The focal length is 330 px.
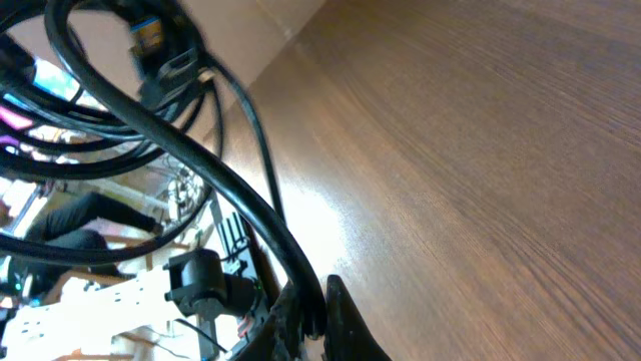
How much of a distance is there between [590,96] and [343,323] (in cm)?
46.8

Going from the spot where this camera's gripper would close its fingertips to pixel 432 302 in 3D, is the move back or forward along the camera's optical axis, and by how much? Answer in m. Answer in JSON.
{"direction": "forward", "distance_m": 0.304}

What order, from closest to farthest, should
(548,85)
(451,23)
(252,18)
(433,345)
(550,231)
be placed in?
1. (550,231)
2. (433,345)
3. (548,85)
4. (451,23)
5. (252,18)

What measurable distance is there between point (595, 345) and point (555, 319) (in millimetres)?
33

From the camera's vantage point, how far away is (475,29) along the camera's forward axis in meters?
0.523

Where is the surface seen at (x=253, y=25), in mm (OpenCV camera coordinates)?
(-161, -386, 815)

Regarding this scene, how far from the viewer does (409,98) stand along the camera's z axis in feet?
1.802

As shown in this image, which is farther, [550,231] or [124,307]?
[124,307]

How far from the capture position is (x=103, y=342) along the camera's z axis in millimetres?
418

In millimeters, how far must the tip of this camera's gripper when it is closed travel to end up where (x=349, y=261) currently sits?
412

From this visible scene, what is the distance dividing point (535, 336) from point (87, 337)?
520mm

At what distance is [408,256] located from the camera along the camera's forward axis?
1.447 ft

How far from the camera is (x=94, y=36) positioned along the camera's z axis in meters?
0.700

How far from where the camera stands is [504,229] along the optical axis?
38.2 centimetres

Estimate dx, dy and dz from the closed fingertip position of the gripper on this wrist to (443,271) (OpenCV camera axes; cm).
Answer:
(15.7, 8.0, 31.1)

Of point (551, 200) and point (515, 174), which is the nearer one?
point (551, 200)

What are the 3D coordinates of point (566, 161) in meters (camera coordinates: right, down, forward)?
(0.286, -0.020, 0.371)

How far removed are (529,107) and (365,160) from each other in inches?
9.62

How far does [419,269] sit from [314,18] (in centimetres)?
69.5

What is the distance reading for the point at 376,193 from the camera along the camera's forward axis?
1.688 feet

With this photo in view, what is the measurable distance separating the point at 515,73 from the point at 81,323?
666 millimetres

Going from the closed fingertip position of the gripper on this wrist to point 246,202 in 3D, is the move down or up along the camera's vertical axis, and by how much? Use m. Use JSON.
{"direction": "up", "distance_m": 0.028}

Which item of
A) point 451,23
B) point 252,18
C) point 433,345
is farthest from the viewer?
point 252,18

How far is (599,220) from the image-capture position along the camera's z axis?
1.091ft

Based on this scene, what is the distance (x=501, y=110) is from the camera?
17.44 inches

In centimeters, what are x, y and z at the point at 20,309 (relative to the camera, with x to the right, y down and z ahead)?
(-38.8, 17.0, 42.1)

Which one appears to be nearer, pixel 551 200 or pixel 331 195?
pixel 551 200
